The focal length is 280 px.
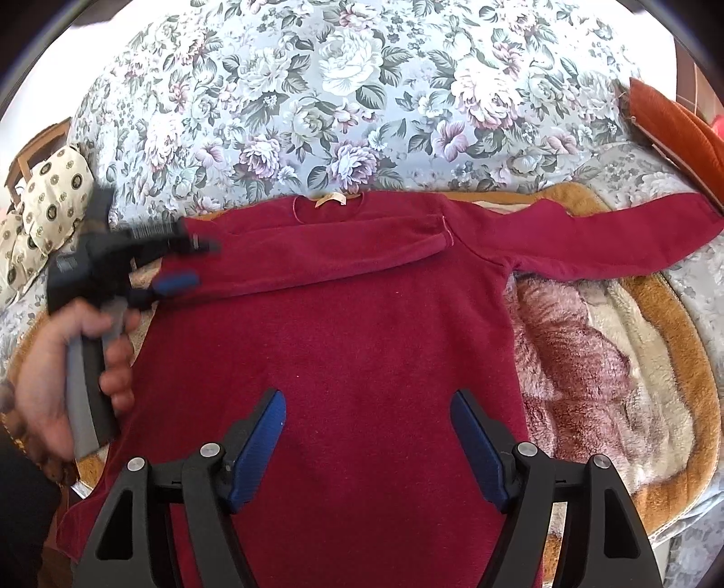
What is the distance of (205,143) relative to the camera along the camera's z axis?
0.36 metres

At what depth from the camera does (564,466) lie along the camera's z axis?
6.3 centimetres

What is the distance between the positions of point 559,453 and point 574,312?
5.06 inches

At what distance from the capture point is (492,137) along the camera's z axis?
32.8 centimetres

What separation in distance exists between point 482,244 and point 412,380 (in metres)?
0.16

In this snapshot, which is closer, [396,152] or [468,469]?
[468,469]

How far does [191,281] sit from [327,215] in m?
0.19

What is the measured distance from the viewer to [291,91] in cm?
32.4

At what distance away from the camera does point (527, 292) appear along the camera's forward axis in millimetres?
224

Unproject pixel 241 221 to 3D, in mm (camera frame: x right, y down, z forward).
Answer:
(-176, -142, 354)

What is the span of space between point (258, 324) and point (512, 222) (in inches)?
10.86

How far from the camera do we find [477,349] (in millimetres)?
184

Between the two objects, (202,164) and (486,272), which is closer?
(486,272)

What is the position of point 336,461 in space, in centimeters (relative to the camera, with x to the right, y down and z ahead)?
(-1.7, 8.4, 15.1)

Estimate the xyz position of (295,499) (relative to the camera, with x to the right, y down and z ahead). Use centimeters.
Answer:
(-4.0, 10.4, 13.6)

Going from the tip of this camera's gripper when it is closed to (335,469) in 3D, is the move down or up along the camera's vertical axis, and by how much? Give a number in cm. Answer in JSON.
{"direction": "down", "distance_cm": 5.1}

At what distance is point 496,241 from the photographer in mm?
252

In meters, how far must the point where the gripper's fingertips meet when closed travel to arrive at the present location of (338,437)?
0.05

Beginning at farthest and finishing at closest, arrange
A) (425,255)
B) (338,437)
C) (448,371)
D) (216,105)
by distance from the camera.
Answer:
(216,105) > (425,255) > (448,371) > (338,437)

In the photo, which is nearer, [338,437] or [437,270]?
[338,437]

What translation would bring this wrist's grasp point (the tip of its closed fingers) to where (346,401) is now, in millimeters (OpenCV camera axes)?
(-13, 16, 46)

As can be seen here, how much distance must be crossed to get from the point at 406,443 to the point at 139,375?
248 millimetres

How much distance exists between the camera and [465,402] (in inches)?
3.90

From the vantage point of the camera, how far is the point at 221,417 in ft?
0.56

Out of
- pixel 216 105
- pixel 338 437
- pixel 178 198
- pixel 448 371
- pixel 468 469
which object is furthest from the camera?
pixel 178 198

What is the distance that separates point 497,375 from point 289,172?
40.9 centimetres

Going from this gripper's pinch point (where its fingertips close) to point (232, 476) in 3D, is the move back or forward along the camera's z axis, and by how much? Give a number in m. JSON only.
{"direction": "back", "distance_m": 0.066}
